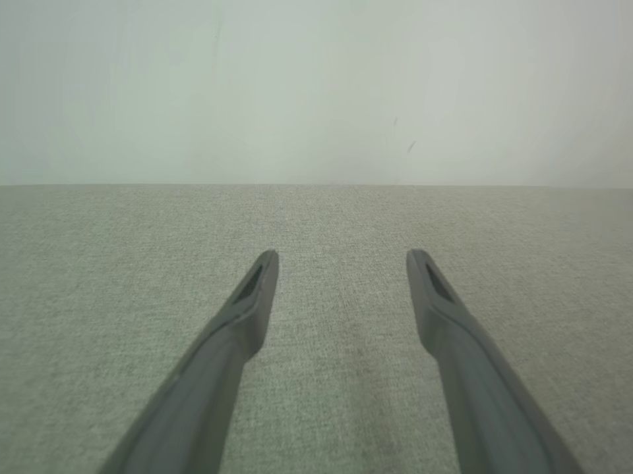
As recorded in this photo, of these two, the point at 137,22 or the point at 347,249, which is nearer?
the point at 347,249

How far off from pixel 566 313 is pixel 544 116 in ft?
1.57

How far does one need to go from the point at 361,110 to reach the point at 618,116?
1.582 ft

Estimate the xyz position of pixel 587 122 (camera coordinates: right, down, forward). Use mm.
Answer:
(475, -204, 515)

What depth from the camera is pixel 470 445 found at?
5.6 cm

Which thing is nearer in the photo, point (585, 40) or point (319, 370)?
point (319, 370)

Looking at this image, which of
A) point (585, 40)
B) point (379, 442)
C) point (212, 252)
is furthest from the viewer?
point (585, 40)

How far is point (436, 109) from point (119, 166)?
460 millimetres

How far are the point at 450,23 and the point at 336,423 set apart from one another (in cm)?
50.4

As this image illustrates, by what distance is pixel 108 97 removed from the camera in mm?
405

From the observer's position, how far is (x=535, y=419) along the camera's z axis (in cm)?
5.2

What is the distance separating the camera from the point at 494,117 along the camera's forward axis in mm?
492

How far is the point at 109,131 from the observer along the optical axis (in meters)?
0.42

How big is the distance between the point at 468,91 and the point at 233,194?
0.40 metres

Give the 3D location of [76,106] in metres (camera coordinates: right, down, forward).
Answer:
(-0.294, -0.161, 0.403)

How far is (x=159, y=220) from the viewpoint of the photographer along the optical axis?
23.7 cm

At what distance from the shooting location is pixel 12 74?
376 mm

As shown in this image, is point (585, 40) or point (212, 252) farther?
point (585, 40)

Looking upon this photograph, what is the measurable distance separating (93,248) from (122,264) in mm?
30

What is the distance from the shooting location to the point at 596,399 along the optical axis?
0.13 meters

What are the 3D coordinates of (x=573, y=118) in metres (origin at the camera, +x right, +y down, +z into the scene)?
(0.444, -0.206, 0.510)

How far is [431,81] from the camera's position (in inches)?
17.88

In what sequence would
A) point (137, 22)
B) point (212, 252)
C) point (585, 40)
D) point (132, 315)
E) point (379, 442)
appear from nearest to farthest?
point (379, 442)
point (132, 315)
point (212, 252)
point (137, 22)
point (585, 40)
